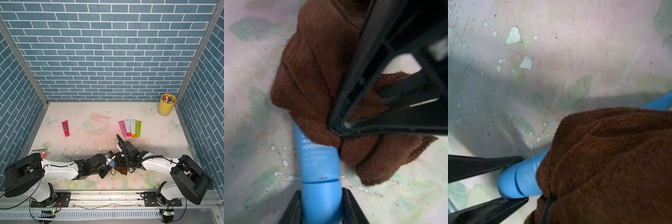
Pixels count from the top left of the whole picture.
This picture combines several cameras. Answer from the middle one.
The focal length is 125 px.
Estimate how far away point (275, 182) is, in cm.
9.7
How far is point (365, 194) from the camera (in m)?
0.100
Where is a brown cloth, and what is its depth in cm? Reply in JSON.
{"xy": [312, 77], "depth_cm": 7.9}
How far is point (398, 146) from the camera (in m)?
0.079
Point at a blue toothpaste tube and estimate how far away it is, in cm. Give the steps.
Pixel: (317, 155)
Edge pixels: (300, 175), (340, 172)
Size in pixels = sqrt((340 - 300)**2 + (175 - 172)**2) = 40 px
True size ~ 2.7 cm
Distance = focal length * true size / size in pixels = 125 * 2.7 / 40 = 8.4 cm
